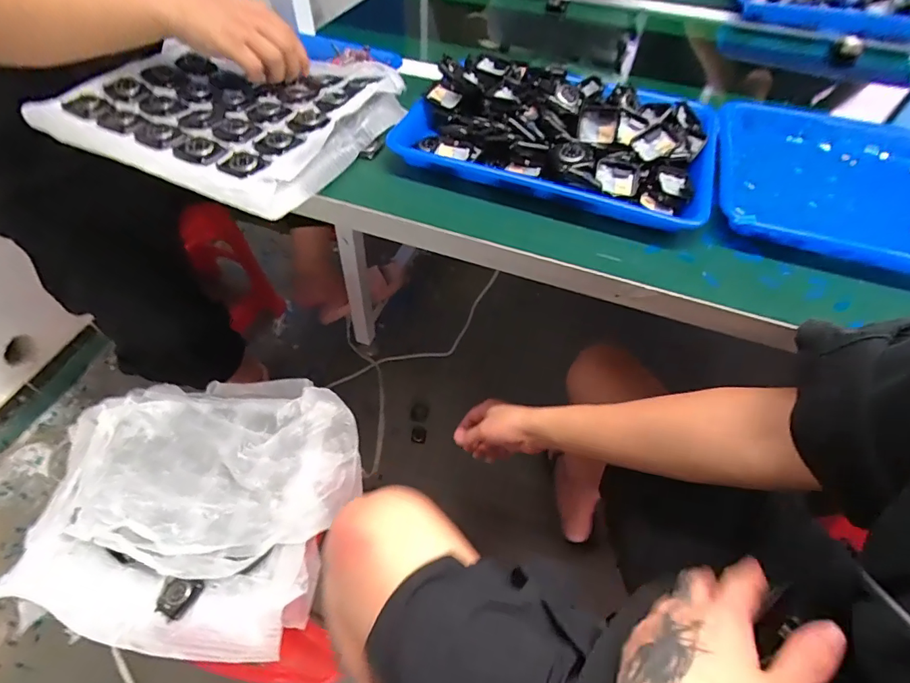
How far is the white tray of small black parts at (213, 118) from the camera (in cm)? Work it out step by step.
Edge pixels: (19, 109), (367, 146)
Physical size ≈ 40.2 cm
Apparent size = √((367 - 19)² + (146 - 109)²) = 350 px
Focal length ≈ 460 px
Depth = focal length · physical size / apparent size = 460 · 40.2 / 350 = 52.8 cm
